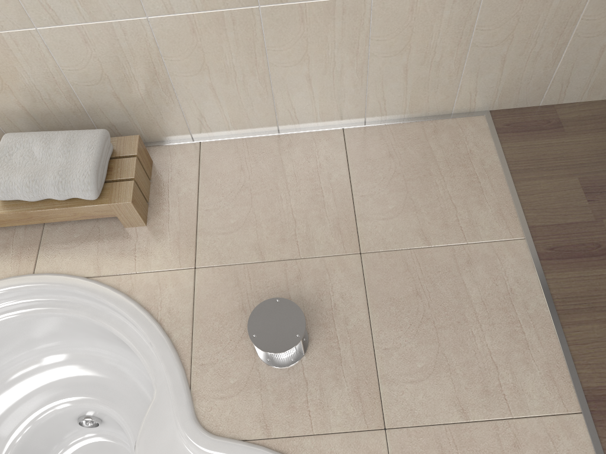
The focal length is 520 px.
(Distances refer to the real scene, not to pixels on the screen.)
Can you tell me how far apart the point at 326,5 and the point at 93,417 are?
62.0 inches

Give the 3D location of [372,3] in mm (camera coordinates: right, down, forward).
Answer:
(188, -606, 1421)

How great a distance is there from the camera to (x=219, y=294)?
5.03ft

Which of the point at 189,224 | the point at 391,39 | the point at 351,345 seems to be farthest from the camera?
the point at 189,224

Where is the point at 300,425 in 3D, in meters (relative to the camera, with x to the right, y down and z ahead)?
(-0.01, 0.51, 1.33)

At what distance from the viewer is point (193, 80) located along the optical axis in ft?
5.28

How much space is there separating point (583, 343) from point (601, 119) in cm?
82

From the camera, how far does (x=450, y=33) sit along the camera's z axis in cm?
152

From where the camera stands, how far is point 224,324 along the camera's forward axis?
4.87 ft

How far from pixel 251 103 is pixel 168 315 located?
0.72m

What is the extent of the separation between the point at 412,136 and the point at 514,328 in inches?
28.1

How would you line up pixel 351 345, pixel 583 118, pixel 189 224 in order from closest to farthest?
pixel 351 345 → pixel 189 224 → pixel 583 118

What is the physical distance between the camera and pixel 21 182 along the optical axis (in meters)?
1.51

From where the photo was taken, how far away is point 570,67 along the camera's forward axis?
1.67m

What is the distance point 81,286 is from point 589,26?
5.50ft

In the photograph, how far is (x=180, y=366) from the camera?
1.41 m

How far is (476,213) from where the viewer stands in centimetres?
162

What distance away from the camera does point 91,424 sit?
1890mm

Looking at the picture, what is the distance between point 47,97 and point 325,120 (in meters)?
0.89

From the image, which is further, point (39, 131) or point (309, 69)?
point (39, 131)

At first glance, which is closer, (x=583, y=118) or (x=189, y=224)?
(x=189, y=224)

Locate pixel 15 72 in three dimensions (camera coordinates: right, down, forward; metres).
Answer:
(-0.84, -0.45, 1.54)

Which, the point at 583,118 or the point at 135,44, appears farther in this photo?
the point at 583,118
